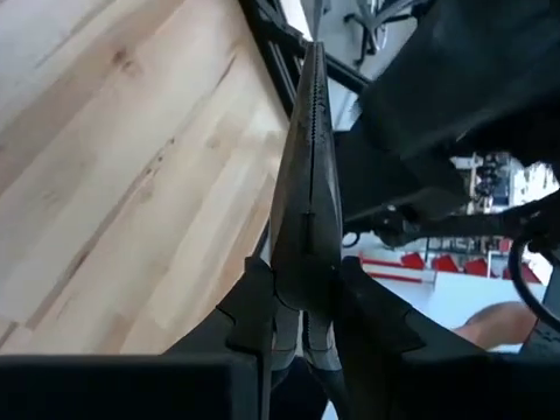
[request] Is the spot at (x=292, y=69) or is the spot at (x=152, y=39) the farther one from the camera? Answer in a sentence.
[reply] That's the spot at (x=292, y=69).
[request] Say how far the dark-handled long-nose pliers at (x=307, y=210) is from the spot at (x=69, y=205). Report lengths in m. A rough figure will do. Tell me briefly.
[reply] Somewhere around 0.29 m.
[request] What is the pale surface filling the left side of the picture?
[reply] a wooden tabletop
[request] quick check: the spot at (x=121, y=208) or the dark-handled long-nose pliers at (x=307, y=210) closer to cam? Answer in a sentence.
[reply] Pretty sure it's the dark-handled long-nose pliers at (x=307, y=210).
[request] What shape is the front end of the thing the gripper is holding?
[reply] It is long and narrow, tapering towards the tip.
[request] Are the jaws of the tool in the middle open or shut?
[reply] The jaws are shut, or very nearly so.
